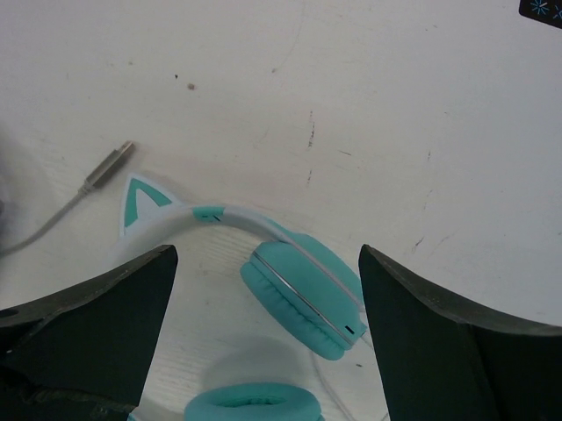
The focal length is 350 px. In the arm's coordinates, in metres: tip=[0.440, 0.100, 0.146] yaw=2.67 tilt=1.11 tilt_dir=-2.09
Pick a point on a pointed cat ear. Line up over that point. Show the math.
Pointed cat ear: at (145, 197)
Going straight down, the gripper lands at: (262, 264)
Error right in the image ≈ -0.085 m
Error up in the image ≈ 0.050 m
Image right, in the arm's axes = (cos(yaw), sin(yaw)) = (cos(2.67), sin(2.67)) = (-0.891, 0.454)
Image up, in the arm's axes = (-sin(yaw), cos(yaw)) = (-0.454, -0.891)
Move = error right × image right + error up × image up = -0.085 × (-0.891, 0.454) + 0.050 × (-0.454, -0.891) = (0.053, -0.083) m
Goal = tip + move = (0.440, 0.100) + (0.053, -0.083) = (0.493, 0.017) m
Distance to move = √(0.053² + (-0.083)²) = 0.098 m
Lined up before the move (within 0.02 m)? 0.098 ≥ 0.02, so no
